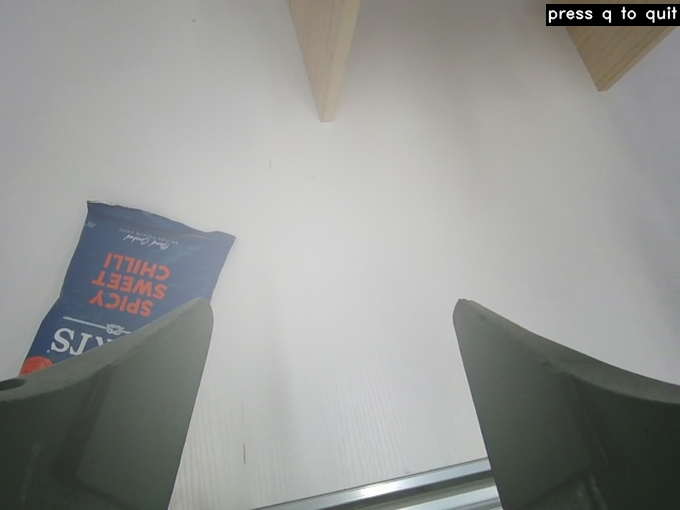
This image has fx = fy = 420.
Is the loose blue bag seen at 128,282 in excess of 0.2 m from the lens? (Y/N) Y.
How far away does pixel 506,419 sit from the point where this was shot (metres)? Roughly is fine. About 0.11 m.
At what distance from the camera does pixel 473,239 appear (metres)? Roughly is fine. About 0.44 m.
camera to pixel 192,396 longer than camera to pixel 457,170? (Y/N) N.
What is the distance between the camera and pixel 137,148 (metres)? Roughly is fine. About 0.42 m.
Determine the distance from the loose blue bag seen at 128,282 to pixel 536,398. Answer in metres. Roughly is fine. About 0.35 m.
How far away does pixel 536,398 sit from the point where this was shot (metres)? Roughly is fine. About 0.09 m.
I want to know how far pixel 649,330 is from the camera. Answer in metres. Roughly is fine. About 0.44 m.
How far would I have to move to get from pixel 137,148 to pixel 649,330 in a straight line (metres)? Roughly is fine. About 0.57 m.
